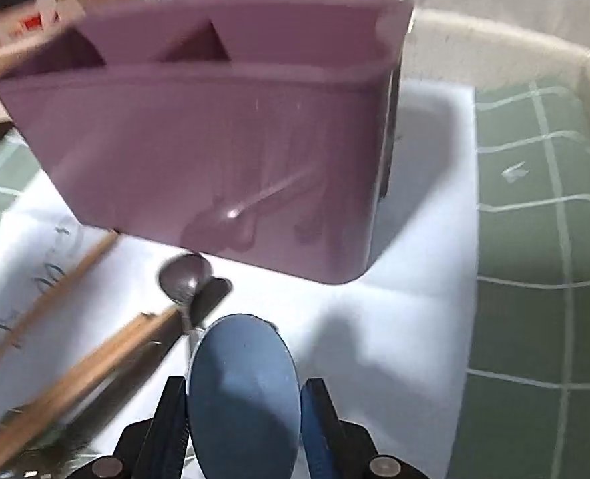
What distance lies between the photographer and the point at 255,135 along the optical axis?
131 millimetres

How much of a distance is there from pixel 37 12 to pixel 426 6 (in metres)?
0.366

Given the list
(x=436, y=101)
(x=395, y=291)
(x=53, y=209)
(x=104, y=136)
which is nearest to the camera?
(x=104, y=136)

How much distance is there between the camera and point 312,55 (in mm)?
176

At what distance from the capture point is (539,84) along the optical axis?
0.781 feet

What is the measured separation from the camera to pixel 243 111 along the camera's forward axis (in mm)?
125

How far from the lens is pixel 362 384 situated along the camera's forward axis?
6.20 inches

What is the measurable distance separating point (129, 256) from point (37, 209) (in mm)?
97

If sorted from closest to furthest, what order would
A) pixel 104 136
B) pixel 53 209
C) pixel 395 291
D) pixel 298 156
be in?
1. pixel 298 156
2. pixel 104 136
3. pixel 395 291
4. pixel 53 209

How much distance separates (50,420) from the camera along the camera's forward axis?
154mm

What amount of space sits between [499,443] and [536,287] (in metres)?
0.075

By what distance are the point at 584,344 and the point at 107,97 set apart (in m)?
0.219

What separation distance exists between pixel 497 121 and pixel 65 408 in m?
0.302

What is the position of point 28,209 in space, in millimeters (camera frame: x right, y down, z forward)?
(-184, -26, 243)

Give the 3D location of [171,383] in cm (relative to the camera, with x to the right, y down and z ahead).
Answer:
(-3.5, 4.1, 10.9)

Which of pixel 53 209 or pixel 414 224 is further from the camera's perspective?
pixel 53 209

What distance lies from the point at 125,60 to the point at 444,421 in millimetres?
246

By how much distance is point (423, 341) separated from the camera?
166 mm

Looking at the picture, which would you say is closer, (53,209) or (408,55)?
(53,209)

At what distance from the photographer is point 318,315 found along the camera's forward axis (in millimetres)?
178

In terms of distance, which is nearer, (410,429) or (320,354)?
(410,429)

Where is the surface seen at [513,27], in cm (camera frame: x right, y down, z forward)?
(15.8, -15.3, 23.5)

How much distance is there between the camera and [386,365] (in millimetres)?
161
